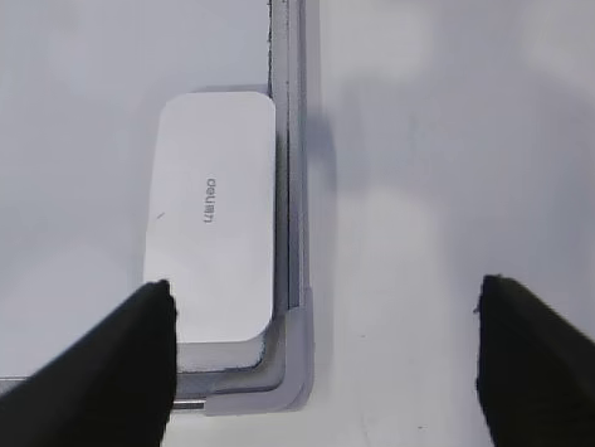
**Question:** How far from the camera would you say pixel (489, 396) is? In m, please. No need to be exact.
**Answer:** About 0.11 m

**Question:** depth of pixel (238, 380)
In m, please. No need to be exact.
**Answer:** About 0.30 m

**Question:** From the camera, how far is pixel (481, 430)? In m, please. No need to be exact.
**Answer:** About 0.30 m

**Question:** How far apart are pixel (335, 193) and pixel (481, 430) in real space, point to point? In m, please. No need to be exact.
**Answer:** About 0.14 m

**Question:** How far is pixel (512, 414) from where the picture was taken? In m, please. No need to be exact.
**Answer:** About 0.10 m

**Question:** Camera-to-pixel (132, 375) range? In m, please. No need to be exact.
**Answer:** About 0.10 m

